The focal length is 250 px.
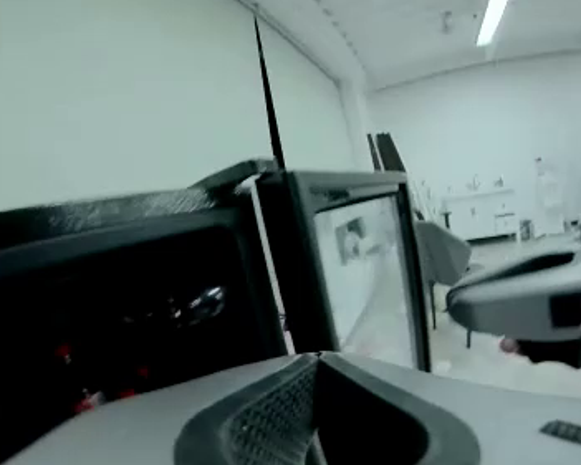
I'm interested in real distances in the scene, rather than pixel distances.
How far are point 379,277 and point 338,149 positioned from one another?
2569 millimetres

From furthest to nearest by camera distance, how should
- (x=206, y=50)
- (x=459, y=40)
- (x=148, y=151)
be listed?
1. (x=459, y=40)
2. (x=206, y=50)
3. (x=148, y=151)

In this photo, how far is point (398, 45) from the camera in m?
2.736

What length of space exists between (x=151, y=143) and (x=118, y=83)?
264 mm

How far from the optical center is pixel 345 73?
9.748 feet

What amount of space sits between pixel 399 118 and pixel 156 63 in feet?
12.450

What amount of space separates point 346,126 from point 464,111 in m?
1.994

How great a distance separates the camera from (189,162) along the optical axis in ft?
3.468

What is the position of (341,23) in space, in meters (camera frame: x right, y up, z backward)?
(0.522, 2.359, -2.281)

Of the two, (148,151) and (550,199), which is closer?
(148,151)

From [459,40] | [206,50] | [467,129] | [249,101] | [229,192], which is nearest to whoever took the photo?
[229,192]

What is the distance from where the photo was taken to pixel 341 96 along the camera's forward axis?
3.149 m

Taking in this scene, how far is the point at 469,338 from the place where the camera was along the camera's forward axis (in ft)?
4.270

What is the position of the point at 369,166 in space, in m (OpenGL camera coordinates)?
(1.072, 0.911, -3.217)

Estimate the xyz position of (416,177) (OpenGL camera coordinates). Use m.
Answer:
(2.015, 0.893, -3.658)

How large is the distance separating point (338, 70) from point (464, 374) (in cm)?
344.0

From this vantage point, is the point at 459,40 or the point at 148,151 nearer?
the point at 148,151

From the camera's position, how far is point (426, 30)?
2.379 metres

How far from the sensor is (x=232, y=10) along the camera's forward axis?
54.11 inches

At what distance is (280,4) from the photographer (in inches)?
63.36

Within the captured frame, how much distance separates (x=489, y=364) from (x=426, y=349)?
3.619ft

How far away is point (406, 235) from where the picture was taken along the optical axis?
1.624 feet

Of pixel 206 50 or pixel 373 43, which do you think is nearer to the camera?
pixel 206 50
